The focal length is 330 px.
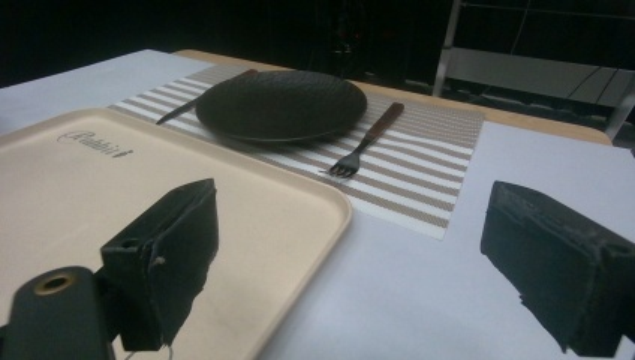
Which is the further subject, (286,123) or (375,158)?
(286,123)

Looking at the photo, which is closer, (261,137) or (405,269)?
(405,269)

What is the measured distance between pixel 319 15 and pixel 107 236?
1550 mm

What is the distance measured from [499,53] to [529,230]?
5.682ft

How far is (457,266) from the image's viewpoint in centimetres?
22.6

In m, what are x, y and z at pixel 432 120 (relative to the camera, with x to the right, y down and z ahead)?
(0.144, -0.074, 0.408)

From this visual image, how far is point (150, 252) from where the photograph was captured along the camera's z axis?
0.062 meters

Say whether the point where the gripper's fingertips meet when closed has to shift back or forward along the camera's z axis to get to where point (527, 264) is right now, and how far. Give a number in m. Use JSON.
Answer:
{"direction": "back", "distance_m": 0.036}

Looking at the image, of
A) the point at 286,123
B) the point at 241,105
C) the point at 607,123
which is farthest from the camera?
the point at 607,123

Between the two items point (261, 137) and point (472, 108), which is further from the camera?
point (472, 108)

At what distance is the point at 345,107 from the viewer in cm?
40.1

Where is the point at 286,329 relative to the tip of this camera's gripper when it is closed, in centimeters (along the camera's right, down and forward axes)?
(-2.7, 8.1, 7.7)

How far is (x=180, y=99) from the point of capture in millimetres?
459

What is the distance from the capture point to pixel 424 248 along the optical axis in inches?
9.42

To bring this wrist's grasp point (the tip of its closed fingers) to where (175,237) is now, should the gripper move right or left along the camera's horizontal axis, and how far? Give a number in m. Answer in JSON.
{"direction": "left", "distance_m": 0.039}

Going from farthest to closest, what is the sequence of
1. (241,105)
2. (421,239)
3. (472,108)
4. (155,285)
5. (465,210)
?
(472,108), (241,105), (465,210), (421,239), (155,285)

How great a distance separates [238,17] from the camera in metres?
1.510

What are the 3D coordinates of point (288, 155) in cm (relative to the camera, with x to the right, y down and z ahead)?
(-3.0, -2.5, 34.0)

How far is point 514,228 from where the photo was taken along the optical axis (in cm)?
7.9

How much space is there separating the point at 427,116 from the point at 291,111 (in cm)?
17.5

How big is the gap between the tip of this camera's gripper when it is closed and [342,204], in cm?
15.3

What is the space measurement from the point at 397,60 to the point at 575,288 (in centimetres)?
184.2

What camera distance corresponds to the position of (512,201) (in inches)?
3.14

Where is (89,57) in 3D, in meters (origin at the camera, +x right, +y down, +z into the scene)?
(-0.636, -0.340, 0.901)

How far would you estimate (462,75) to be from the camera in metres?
1.630

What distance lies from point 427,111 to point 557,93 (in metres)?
1.410
